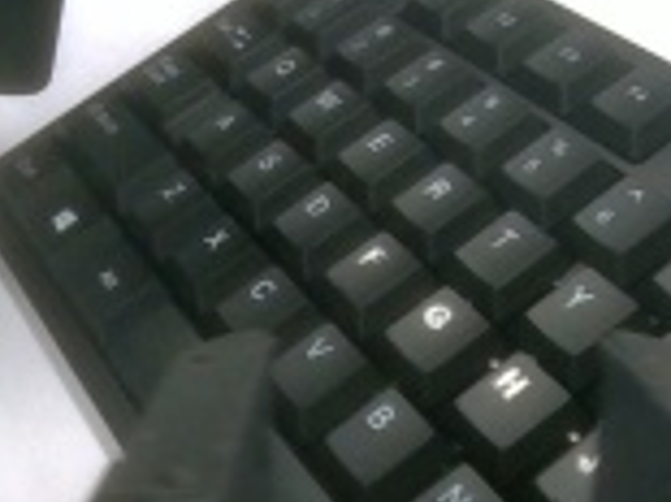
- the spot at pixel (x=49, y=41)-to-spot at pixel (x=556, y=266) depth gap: 0.026 m
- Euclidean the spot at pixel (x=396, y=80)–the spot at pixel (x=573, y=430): 0.090 m
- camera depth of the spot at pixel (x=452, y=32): 0.212 m
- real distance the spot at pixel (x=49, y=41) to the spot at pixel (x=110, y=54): 0.147 m
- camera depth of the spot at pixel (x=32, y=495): 0.181 m
